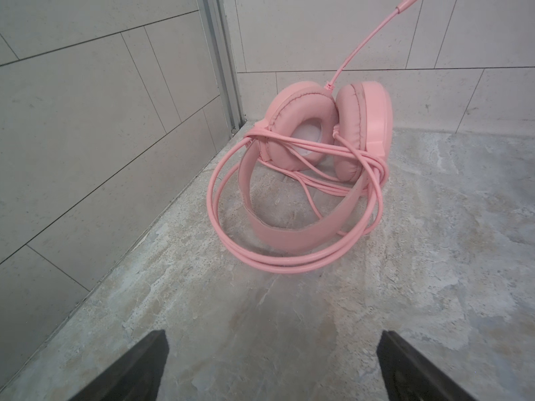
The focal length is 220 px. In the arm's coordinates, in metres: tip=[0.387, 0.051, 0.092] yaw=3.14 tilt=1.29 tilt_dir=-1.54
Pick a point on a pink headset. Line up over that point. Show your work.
Pink headset: at (290, 139)
Where the gripper would land: (284, 392)
Offset right in the picture ≈ 0.022 m
Offset up in the picture ≈ 0.185 m
Picture right, in the arm's axes = (cos(yaw), sin(yaw)) = (cos(3.14), sin(3.14)) = (-1.000, 0.002)
Picture up, in the arm's axes = (-sin(yaw), cos(yaw)) = (-0.002, -1.000)
Move = offset right × picture right + offset up × picture up = 0.022 × (-1.000, 0.002) + 0.185 × (-0.002, -1.000) = (-0.022, -0.185) m
New position = tip + move = (0.387, 0.051) + (-0.022, -0.185) = (0.365, -0.134) m
Length of the move = √((-0.022)² + (-0.185)²) = 0.186 m
Lined up to begin with (within 0.02 m)? 0.186 ≥ 0.02, so no
